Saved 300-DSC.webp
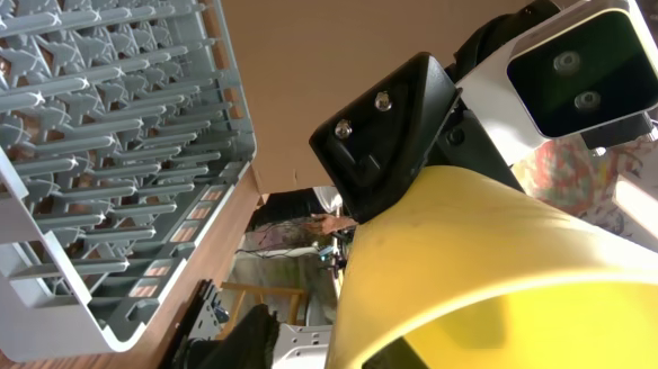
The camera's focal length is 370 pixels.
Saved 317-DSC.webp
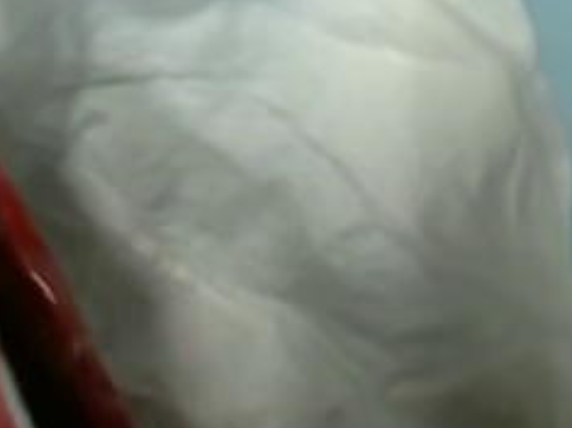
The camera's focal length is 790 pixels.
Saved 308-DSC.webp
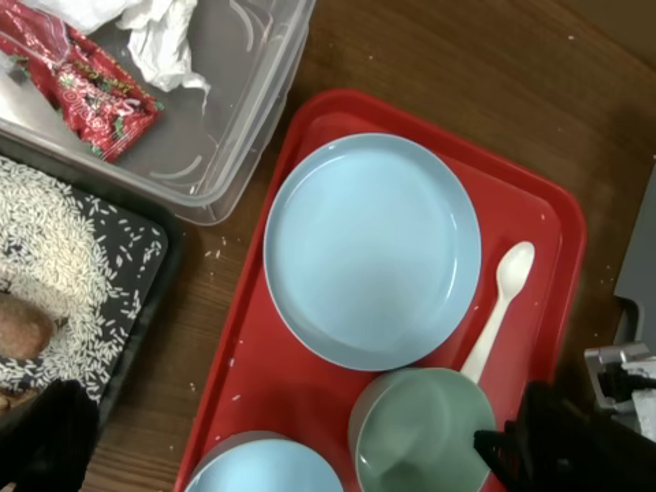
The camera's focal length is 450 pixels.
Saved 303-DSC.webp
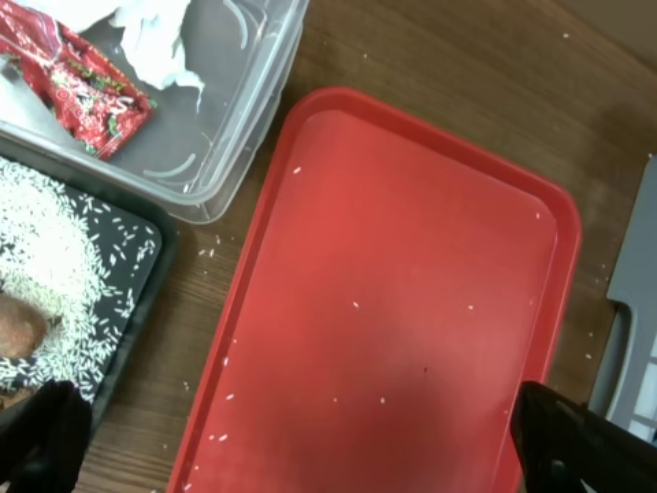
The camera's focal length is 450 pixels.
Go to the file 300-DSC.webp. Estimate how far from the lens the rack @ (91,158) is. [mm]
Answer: From the lens, the rack @ (91,158) is about 406mm away.
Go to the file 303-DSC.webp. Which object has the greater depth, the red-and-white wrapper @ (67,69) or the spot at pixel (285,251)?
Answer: Between the red-and-white wrapper @ (67,69) and the spot at pixel (285,251), the one lying at greater depth is the spot at pixel (285,251).
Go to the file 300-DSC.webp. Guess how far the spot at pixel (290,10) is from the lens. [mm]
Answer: By my estimate, the spot at pixel (290,10) is 718mm from the camera.
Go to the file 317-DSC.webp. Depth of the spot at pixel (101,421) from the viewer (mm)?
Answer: The camera sees the spot at pixel (101,421) at a depth of 79mm.
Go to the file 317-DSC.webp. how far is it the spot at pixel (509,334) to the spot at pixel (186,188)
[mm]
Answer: Measured in 3D, the distance from the spot at pixel (509,334) to the spot at pixel (186,188) is 39mm.
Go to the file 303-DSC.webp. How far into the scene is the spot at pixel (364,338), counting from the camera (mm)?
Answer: From where the picture was taken, the spot at pixel (364,338) is about 365mm away.
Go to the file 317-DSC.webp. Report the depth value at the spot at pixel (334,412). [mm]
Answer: The image puts the spot at pixel (334,412) at a depth of 83mm.
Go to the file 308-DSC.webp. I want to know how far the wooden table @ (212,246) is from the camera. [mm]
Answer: The wooden table @ (212,246) has a depth from the camera of 326mm.
